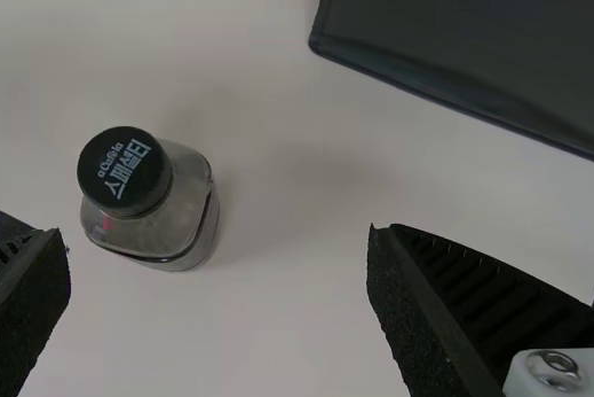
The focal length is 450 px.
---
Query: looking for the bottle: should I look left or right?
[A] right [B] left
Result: B
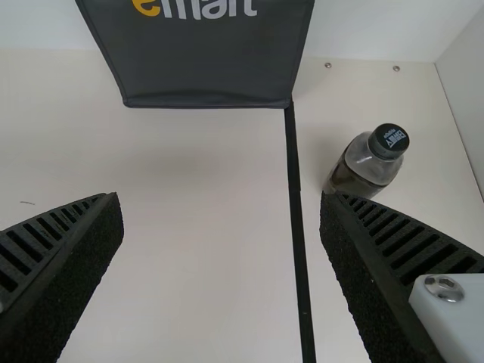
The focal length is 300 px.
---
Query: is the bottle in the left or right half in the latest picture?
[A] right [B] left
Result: A
